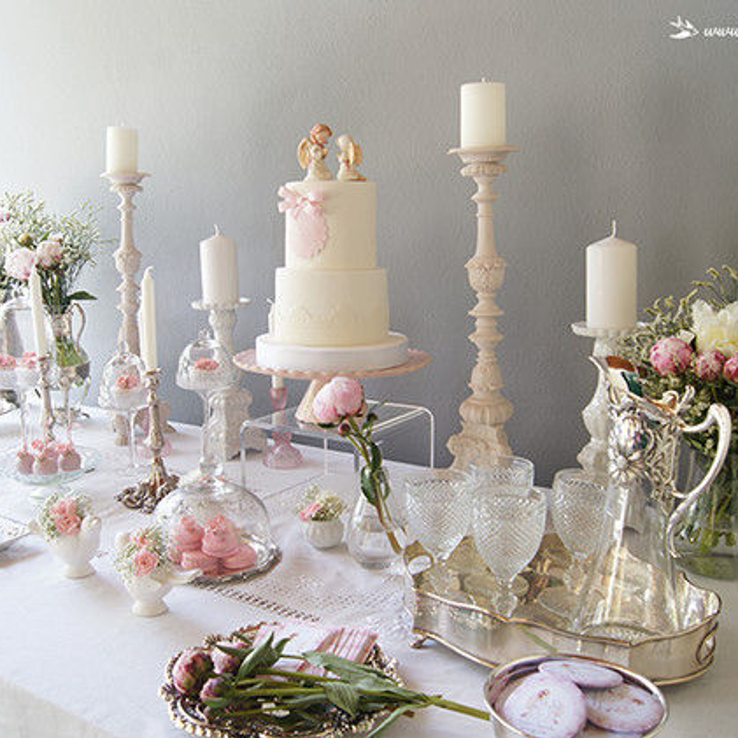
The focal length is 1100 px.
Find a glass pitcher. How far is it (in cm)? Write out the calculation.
Pixel: (642, 516)
Opposite edges: (624, 638), (667, 393)
Apparent span = sqrt((667 - 624)**2 + (638 - 393)**2) = 249 px
Real span ~ 26.8 cm
Distance from the camera = focal length * real span / apparent span = 1100 * 26.8 / 249 = 118.4 cm
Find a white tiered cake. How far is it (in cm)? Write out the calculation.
Pixel: (330, 274)
Opposite edges: (326, 128), (332, 370)
Apparent span = sqrt((332 - 326)**2 + (370 - 128)**2) = 242 px
Real span ~ 35.8 cm
Distance from the camera = focal length * real span / apparent span = 1100 * 35.8 / 242 = 162.7 cm
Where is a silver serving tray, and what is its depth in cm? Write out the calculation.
Pixel: (547, 624)
Opposite edges: (418, 596), (712, 645)
Apparent span = sqrt((712 - 418)**2 + (645 - 596)**2) = 298 px
Real span ~ 32.2 cm
Distance from the camera = focal length * real span / apparent span = 1100 * 32.2 / 298 = 118.9 cm
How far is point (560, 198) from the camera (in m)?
1.875
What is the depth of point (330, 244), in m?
1.618
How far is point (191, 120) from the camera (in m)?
2.365
